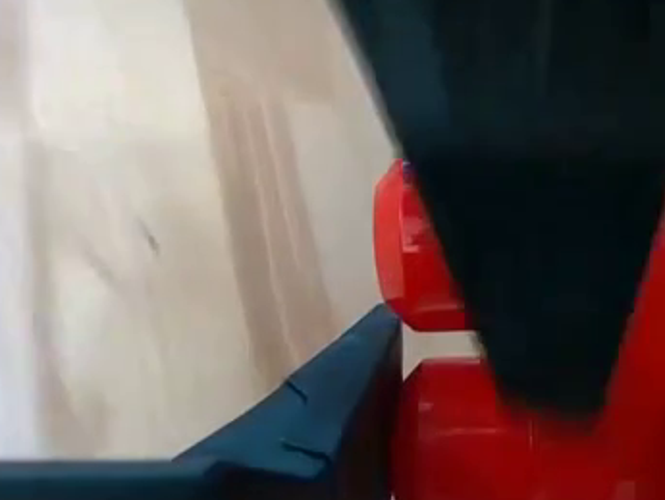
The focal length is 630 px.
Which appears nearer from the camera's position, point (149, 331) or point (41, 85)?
point (149, 331)

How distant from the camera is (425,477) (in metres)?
0.082

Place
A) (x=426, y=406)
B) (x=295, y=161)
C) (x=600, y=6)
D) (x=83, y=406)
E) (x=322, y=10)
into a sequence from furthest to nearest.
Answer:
(x=322, y=10), (x=295, y=161), (x=83, y=406), (x=426, y=406), (x=600, y=6)

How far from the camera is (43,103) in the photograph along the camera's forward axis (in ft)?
0.600

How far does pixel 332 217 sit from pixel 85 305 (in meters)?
0.070

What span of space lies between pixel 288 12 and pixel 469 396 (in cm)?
19.1

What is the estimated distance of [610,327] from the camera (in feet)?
0.198

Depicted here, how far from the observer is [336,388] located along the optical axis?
76 millimetres

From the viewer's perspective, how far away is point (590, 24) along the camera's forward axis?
0.047 metres

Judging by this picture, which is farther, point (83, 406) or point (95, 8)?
point (95, 8)

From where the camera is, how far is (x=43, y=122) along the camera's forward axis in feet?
0.590

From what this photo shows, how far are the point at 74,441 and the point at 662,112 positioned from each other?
13.3 centimetres

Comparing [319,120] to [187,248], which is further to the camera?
[319,120]

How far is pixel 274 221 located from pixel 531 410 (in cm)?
12.3

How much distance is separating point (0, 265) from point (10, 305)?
0.035 ft

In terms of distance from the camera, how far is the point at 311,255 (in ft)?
0.597

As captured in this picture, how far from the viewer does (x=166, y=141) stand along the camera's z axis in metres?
0.188

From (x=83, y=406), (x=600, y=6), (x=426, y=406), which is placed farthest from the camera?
(x=83, y=406)

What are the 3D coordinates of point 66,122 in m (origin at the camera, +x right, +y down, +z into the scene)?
(-0.071, -0.035, 0.182)

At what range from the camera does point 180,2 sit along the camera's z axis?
220 mm

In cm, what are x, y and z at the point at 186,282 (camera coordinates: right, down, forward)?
(-3.6, 0.8, 16.7)

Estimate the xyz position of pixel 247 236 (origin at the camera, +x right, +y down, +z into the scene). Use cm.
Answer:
(-2.3, -0.4, 17.9)

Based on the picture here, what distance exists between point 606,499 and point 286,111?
0.164 m
